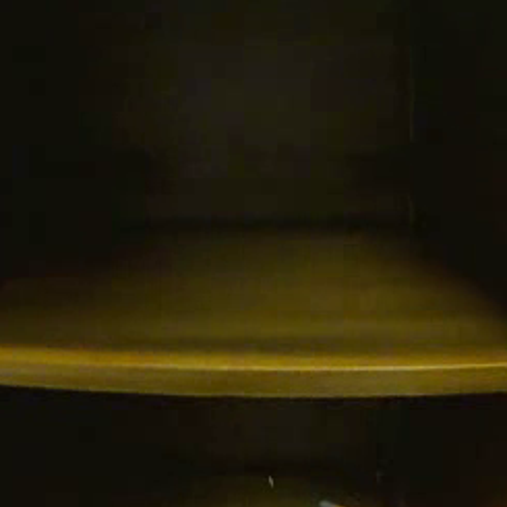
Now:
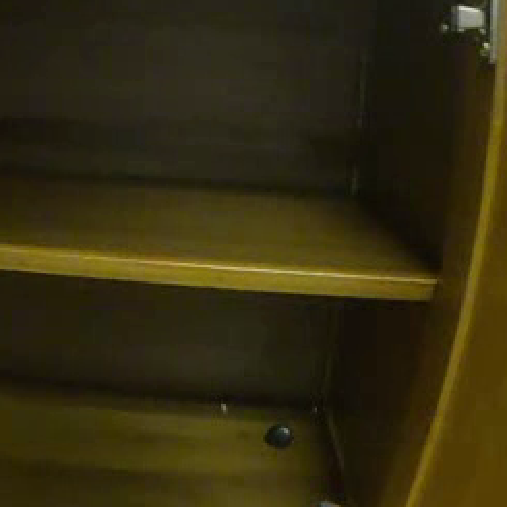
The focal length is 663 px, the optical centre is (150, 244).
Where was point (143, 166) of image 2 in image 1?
[158, 207]
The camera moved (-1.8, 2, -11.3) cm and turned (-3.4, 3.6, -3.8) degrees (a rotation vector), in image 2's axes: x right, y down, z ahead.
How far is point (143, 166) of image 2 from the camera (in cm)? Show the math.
In image 1: (158, 207)
Lens distortion: too large to triangulate
Depth by eye ≈ 65.0 cm
